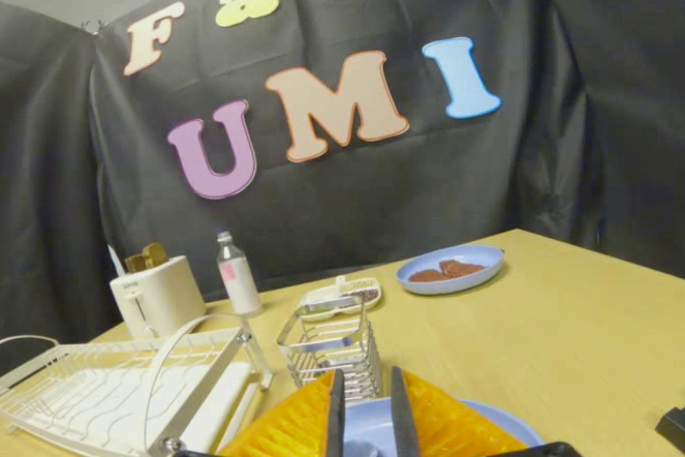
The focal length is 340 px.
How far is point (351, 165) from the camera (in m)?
0.931
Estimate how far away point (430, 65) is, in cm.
84.9
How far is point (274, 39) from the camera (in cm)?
87.3
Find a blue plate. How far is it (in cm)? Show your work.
Pixel: (471, 254)
Endpoints: (397, 279), (501, 261)
Size in the image = √((501 − 397)² + (279 − 261)²) = 106 px
Physical size ≈ 19.0 cm
Distance from the camera = focal length × physical size ÷ size in the image = 340 × 19.0 ÷ 106 = 60.9 cm
